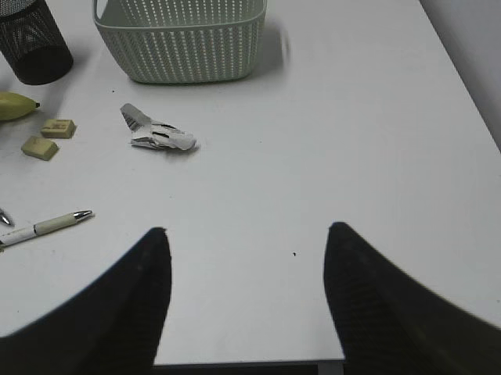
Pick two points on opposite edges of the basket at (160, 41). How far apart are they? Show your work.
True size ~ 18.6 cm
Edges: (105, 41), (261, 41)
Apparent size = 261 - 105 = 156 px
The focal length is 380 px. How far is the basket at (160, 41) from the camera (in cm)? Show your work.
Distance from the camera = focal length * true size / apparent size = 380 * 18.6 / 156 = 45.3 cm
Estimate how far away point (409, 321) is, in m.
0.070
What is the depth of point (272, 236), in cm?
37.2
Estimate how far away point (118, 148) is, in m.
0.449
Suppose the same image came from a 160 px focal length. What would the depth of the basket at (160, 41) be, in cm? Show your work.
Distance from the camera = focal length * true size / apparent size = 160 * 18.6 / 156 = 19.1 cm
